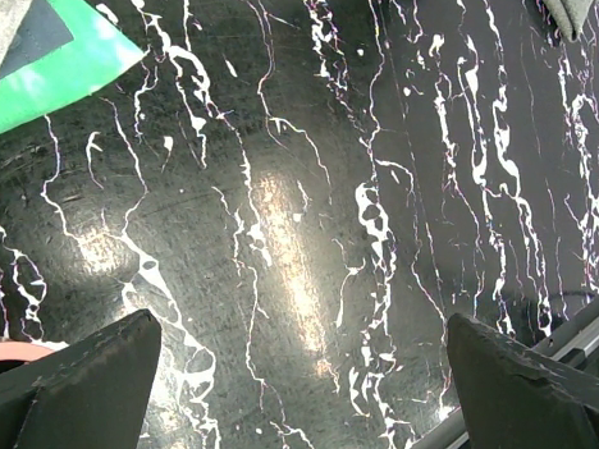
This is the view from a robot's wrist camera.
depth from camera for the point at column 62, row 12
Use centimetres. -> Close to 21.2 cm.
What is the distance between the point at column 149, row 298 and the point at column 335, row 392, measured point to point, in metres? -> It's about 0.144 m.
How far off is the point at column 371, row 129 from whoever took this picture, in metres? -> About 0.353 m from the camera.
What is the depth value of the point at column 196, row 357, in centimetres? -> That's 27.5 cm.
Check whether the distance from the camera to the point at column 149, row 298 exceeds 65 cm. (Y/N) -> N.
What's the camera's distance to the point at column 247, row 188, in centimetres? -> About 29.7 cm from the camera.
